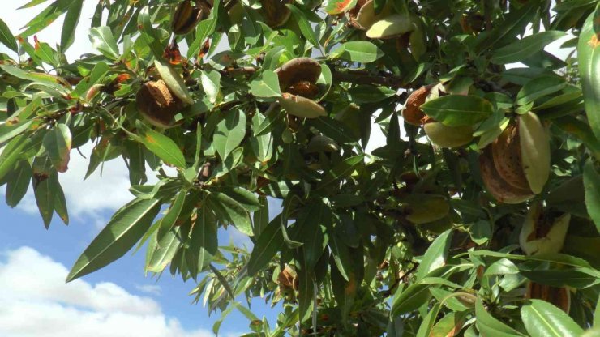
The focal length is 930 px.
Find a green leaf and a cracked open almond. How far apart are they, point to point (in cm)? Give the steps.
Green leaf: at (116, 236), depth ≈ 59.9 cm
Cracked open almond: at (158, 104), depth ≈ 60.6 cm
Offset in the image plane ≈ 9.0 cm
Depth offset = 60.6 - 59.9 = 0.7 cm
Total distance = √(offset in the image plane² + depth offset²) = √(9.0² + 0.7²) = 9.0 cm
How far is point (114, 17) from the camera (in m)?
0.851
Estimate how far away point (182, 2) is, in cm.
72.4
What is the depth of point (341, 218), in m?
0.703
